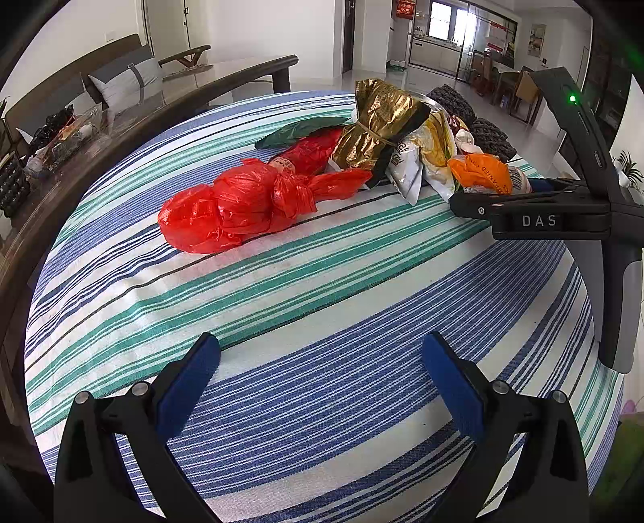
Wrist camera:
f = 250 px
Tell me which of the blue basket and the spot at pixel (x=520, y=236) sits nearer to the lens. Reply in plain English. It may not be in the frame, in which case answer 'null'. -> null
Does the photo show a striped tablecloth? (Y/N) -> Y
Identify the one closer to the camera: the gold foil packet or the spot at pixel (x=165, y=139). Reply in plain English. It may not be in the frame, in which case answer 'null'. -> Weighing the gold foil packet against the spot at pixel (x=165, y=139) for camera distance, the nearer is the gold foil packet.
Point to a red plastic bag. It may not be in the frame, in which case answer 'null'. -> (x=241, y=205)
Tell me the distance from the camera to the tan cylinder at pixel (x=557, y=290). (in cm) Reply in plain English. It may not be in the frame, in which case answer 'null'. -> null
